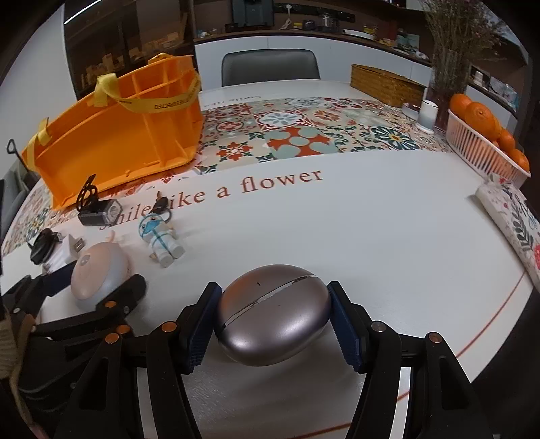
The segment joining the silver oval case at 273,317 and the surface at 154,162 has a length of 24.6cm.
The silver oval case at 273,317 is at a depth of 8.7cm.
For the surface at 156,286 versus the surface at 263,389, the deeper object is the surface at 156,286.
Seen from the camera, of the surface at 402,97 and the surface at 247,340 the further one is the surface at 402,97.
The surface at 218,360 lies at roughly 11.2cm from the camera.
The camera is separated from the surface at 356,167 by 23.5cm.
